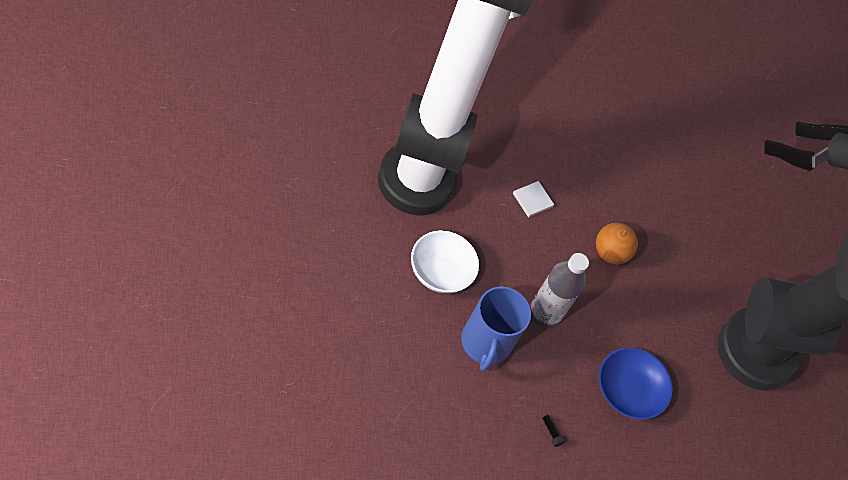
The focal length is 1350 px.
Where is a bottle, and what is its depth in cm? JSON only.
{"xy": [559, 291], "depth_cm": 214.2}
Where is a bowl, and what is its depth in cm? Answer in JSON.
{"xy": [635, 383], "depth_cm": 223.1}
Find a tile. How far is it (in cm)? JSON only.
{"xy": [533, 199], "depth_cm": 235.8}
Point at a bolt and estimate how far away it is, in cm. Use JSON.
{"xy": [553, 432], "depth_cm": 214.6}
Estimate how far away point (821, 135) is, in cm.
238.4
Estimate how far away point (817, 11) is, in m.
2.74
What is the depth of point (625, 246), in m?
2.29
